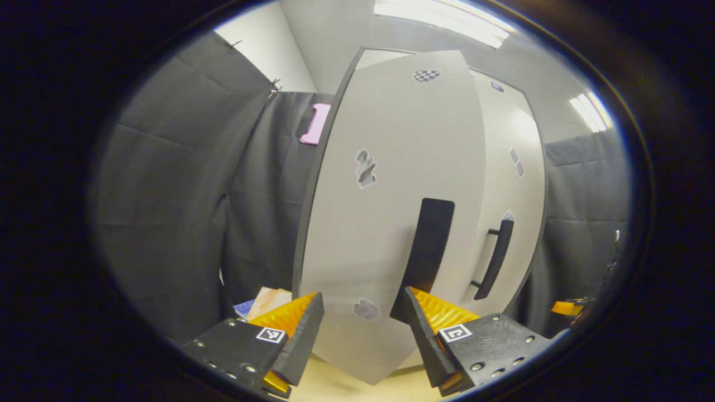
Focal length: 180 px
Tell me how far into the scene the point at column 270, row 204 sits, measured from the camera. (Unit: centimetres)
94cm
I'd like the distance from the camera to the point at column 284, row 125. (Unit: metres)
1.00m
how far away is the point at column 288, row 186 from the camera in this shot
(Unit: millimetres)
975mm
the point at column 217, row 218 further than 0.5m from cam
yes
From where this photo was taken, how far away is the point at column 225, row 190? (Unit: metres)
0.86m
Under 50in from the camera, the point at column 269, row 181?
yes
